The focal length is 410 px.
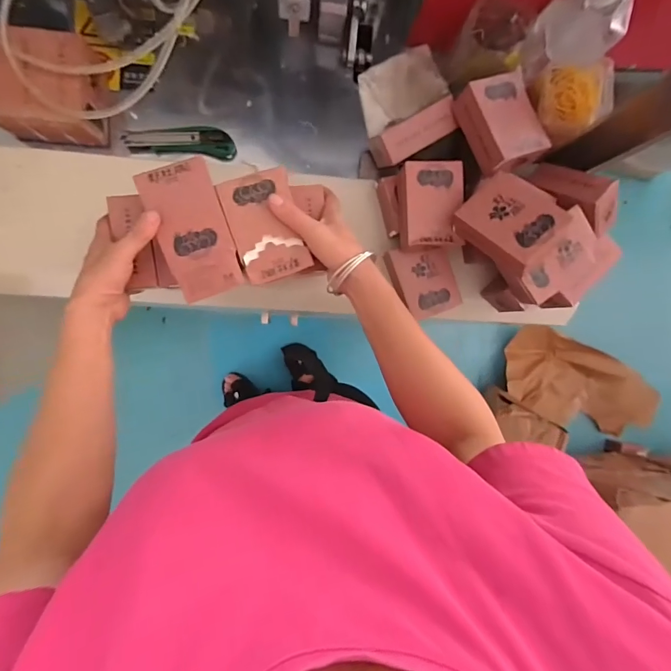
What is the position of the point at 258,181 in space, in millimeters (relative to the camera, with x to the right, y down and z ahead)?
(-82, -165, 438)

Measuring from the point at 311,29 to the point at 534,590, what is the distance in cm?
68.7

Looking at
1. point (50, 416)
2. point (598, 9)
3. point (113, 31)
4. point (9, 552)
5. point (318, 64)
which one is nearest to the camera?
point (9, 552)

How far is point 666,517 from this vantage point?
0.964m

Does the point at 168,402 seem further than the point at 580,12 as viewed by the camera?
Yes

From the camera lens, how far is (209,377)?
1.470 meters

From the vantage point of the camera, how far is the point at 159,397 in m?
1.418

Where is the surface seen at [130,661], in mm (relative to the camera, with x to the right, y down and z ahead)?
(-88, 139, 175)

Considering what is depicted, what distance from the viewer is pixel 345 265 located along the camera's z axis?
43.7cm

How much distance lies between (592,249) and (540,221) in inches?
4.02

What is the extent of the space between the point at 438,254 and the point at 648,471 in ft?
3.781

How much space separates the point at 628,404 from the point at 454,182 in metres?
1.358

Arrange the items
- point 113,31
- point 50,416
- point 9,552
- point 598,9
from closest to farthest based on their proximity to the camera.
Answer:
point 9,552 → point 50,416 → point 598,9 → point 113,31

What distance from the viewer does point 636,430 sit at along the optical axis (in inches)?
56.57

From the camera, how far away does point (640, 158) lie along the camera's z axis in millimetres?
1357

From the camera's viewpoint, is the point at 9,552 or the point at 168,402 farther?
the point at 168,402

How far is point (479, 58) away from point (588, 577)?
57.6 cm

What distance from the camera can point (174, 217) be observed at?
0.431 m

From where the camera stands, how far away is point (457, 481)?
0.240m

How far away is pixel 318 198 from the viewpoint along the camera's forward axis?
49.1 centimetres

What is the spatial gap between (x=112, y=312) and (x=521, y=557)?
42.0 cm

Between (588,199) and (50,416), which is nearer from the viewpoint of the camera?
(50,416)

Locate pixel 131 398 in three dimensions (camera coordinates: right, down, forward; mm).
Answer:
(-681, 209, 1365)
